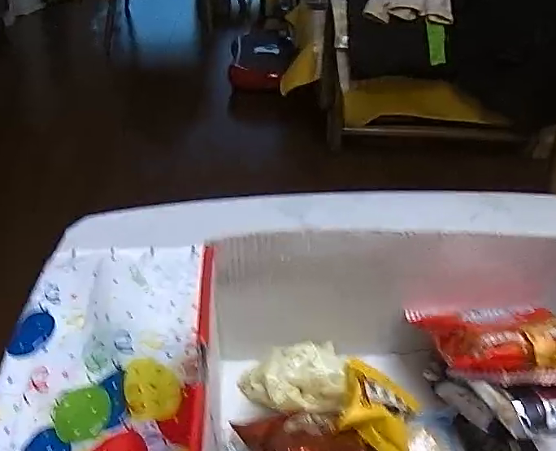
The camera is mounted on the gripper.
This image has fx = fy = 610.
What's the 3D distance the spot at pixel <393, 434> to the spot at pixel <488, 61>? Tell me briefly. They're about 1.78 m apart.
What's the 3D distance the spot at pixel <33, 13> to the spot at pixel <123, 6>? Tell me briefly. They're about 0.84 m apart.
What's the 3D distance the spot at pixel <203, 118> to the spot at pixel <241, 441>? Tell me briefly. They're about 2.18 m apart.
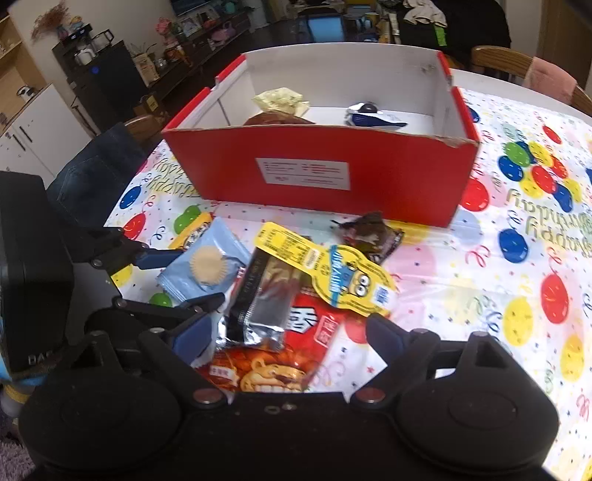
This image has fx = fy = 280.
What's the 3D distance the spot at pixel <240, 59> to the spot at pixel <91, 209>? Tell me briefly. They're about 0.42 m apart.
What's the 3D distance the spot at pixel <210, 136> to the spot at pixel <148, 219>? Tell me briefly. They're about 0.18 m apart.
What's the 3D distance the spot at pixel <407, 36> to the spot at pixel <505, 323>? Tell me briefly. They're about 1.86 m apart.
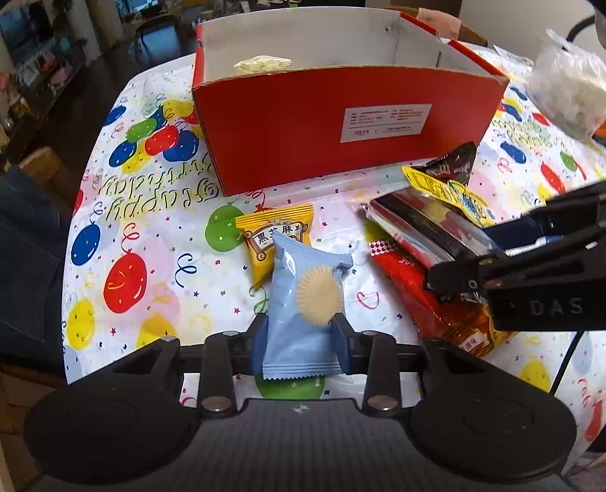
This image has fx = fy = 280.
What's the 3D distance the spot at pixel <180, 313> to the spot at pixel <140, 194>? Tell me briefly. They're about 0.13 m apart.
What's the 3D distance the spot at pixel <288, 90> to the spot at pixel <220, 264>? Tell me briefly. They're about 0.13 m apart.
What's the 3D distance the spot at pixel <427, 77> to the spot at pixel <471, 283>? Tell me briefly. They're about 0.15 m apart.
